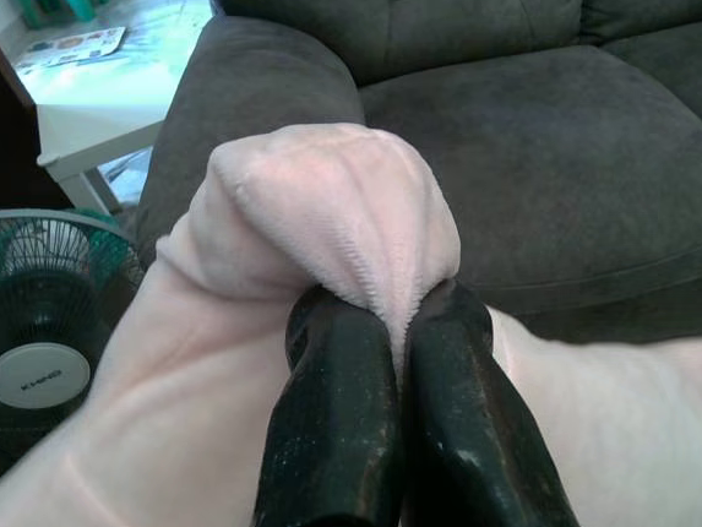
If I'm looking through this camera, how far away is pixel 371,232? 8.4 cm.
If I'm looking through this camera, how far away is pixel 627,441? 15.4 cm.
If I'm looking through this camera, how far away is pixel 96,499? 12.4 cm.
If I'm looking through this camera, how far away is pixel 404,90? 86.5 cm.
If I'm looking through this camera, how far away is pixel 337,162? 9.3 cm.
If I'm looking through this camera, how far away is pixel 70,510? 12.4 cm.
